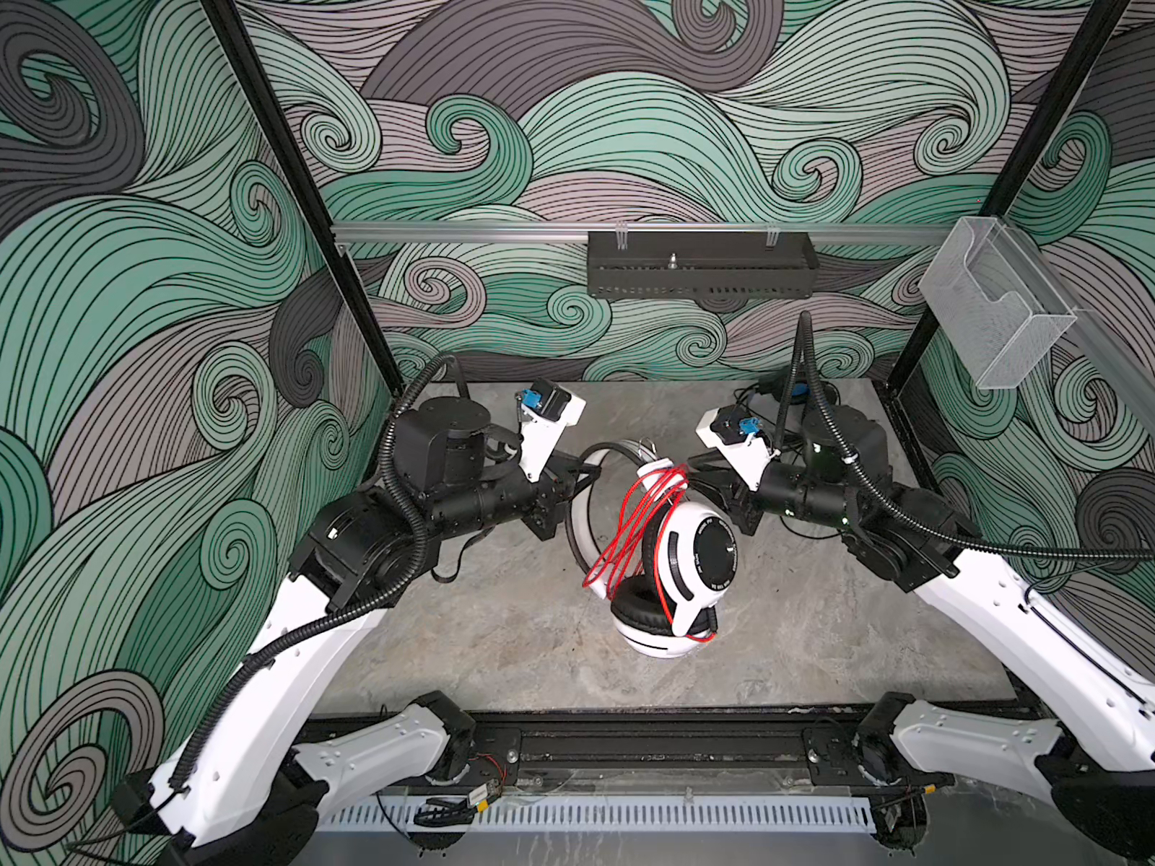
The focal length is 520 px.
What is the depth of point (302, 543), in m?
0.392
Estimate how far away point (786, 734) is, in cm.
78.2
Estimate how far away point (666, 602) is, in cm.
46.0
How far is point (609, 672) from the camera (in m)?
0.830
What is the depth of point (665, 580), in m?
0.460
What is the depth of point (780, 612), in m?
0.895
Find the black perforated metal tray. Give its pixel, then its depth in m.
(754, 265), 0.991 m
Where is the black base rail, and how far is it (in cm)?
(517, 750), 75.0 cm
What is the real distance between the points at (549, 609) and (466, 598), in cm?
14.7
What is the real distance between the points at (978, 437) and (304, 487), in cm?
126.2
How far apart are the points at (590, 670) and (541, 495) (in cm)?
46.3
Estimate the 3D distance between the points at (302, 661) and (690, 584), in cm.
29.9
